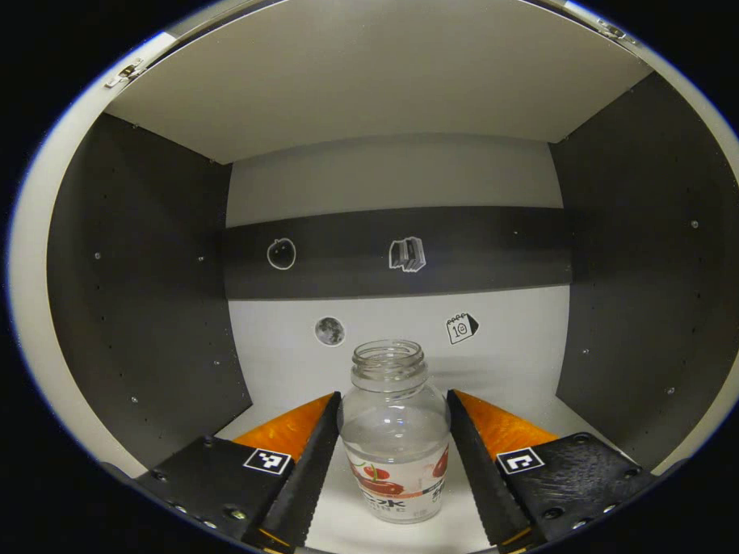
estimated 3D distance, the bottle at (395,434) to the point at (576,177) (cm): 35
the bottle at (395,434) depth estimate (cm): 10
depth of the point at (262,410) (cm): 32
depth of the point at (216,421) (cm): 24
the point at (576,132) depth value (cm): 19
